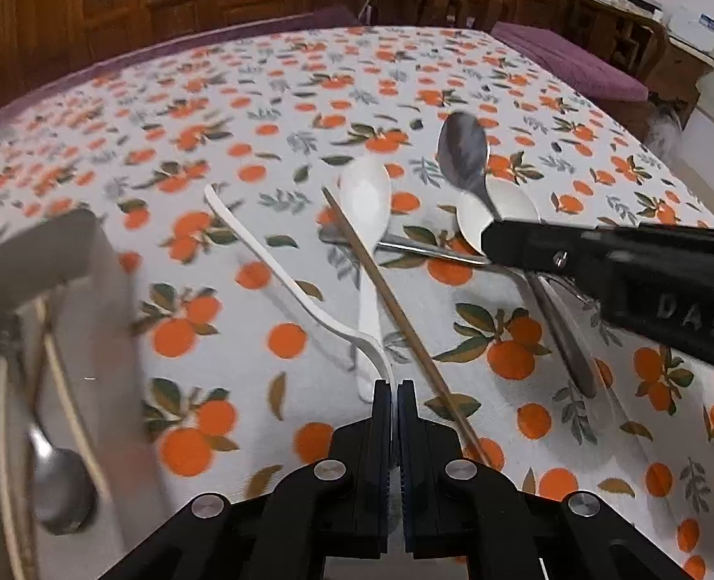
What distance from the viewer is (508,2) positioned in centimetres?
107.0

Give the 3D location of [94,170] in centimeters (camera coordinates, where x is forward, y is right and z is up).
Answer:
(29.7, -24.9, 11.1)

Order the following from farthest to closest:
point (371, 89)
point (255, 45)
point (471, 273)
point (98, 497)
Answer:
point (255, 45) > point (371, 89) > point (471, 273) > point (98, 497)

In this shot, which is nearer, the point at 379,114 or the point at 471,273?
the point at 471,273

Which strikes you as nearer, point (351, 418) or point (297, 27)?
point (351, 418)

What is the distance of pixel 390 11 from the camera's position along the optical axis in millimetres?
791

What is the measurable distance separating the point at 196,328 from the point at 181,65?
1.480 ft

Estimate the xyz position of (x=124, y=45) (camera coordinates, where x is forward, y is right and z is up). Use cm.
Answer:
(86.0, -72.3, 72.8)

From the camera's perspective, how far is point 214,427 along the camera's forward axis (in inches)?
6.72

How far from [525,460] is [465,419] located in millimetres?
36

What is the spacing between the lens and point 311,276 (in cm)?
22.7

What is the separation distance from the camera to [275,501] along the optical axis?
0.070 metres

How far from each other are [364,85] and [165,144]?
220 mm

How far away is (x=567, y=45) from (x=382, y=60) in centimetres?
98.0

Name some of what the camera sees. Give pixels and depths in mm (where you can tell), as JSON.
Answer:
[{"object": "grey metal tray", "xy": [44, 249]}, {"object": "metal spoon", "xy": [465, 147], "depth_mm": 159}, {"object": "white fork", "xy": [293, 274]}, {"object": "orange-print tablecloth", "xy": [280, 115], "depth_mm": 345}, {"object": "white spoon", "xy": [366, 217], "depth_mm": 234}]

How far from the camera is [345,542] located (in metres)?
0.067

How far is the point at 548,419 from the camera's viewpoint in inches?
6.87

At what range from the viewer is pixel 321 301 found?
0.711 ft
